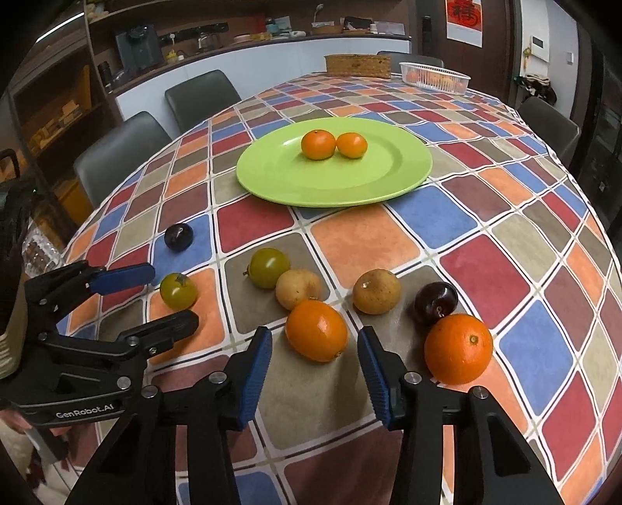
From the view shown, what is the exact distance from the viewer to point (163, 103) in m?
0.702

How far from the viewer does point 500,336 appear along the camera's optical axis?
120mm

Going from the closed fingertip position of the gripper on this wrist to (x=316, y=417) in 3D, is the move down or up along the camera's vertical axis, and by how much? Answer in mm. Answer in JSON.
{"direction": "down", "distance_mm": 44}

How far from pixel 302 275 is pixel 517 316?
15.8cm

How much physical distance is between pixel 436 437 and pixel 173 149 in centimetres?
57.1

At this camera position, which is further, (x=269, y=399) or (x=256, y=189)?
(x=256, y=189)

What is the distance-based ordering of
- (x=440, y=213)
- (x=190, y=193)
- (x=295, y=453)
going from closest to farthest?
(x=295, y=453), (x=440, y=213), (x=190, y=193)

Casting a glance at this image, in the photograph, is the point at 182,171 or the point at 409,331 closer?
the point at 409,331

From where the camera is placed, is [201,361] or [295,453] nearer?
[295,453]

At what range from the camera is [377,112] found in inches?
14.57

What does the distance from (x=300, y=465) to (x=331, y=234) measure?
6.35 inches

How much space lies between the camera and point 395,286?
0.423 feet

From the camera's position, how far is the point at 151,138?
0.627 meters

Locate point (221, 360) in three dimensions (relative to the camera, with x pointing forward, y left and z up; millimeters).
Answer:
(135, 59, -58)

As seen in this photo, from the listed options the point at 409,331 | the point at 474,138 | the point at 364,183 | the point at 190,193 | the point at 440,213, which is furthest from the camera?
the point at 474,138

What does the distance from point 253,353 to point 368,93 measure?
24.87 inches

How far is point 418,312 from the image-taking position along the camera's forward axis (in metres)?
0.128

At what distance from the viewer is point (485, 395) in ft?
0.198

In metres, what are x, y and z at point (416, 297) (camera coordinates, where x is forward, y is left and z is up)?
(0.133, -0.060, -0.018)

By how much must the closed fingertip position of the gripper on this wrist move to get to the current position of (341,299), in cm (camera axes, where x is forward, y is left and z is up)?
(2.3, -1.6, 1.6)

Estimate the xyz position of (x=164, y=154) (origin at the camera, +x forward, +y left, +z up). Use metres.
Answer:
(0.396, 0.319, 0.241)

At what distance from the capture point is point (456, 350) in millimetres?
95

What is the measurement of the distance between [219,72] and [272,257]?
1.258 m

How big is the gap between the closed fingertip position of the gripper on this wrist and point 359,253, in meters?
0.072

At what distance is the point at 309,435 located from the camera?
0.104m

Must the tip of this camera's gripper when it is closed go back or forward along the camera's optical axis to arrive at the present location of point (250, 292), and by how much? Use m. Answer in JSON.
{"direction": "forward", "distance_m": 0.034}

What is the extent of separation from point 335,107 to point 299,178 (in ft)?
0.978
